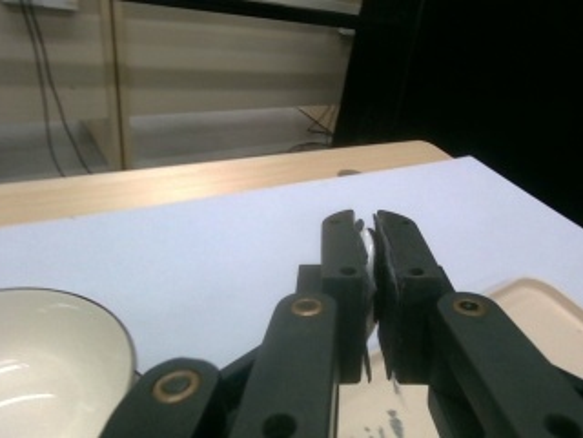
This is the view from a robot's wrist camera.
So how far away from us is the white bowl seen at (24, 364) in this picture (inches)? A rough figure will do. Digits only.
9

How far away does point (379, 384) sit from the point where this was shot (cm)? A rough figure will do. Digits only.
28

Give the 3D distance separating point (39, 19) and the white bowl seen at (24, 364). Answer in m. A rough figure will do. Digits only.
1.17

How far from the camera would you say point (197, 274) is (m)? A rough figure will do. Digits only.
0.34

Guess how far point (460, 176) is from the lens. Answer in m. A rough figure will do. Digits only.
0.58

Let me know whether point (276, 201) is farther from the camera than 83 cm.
no

